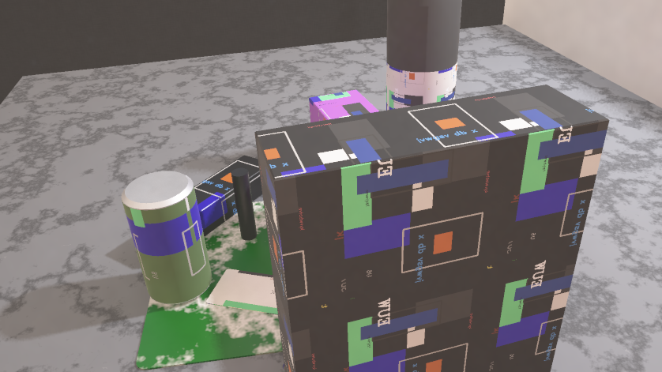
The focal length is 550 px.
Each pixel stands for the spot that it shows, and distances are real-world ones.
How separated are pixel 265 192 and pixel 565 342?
34.6cm

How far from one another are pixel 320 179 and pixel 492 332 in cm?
16.7

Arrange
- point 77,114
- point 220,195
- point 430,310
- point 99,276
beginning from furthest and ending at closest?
1. point 77,114
2. point 220,195
3. point 99,276
4. point 430,310

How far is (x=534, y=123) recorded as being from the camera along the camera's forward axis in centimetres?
28.2

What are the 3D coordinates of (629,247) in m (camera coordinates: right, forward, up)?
(0.326, 0.604, -0.067)

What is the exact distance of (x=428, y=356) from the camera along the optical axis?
337mm

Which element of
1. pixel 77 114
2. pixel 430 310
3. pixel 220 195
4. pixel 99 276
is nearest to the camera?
pixel 430 310

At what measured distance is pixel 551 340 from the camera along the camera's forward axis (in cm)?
36.5

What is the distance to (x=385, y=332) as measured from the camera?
31.5 centimetres

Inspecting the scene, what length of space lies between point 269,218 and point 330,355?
8.6 centimetres

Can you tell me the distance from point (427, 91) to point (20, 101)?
2.674ft

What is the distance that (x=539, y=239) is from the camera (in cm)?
31.3

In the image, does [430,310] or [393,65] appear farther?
[393,65]

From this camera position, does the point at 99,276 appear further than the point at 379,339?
Yes

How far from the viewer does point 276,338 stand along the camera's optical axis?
1.678ft

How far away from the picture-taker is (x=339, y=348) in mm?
311

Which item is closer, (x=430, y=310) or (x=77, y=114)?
(x=430, y=310)

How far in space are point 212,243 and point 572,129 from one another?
1.494 feet

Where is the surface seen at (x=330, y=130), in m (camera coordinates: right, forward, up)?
(0.000, 0.285, 0.029)

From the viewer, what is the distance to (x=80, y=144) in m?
0.884

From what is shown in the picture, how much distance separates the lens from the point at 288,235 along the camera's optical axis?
0.861 ft

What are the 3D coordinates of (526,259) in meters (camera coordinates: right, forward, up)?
(0.113, 0.318, -0.042)

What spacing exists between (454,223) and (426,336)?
79 mm
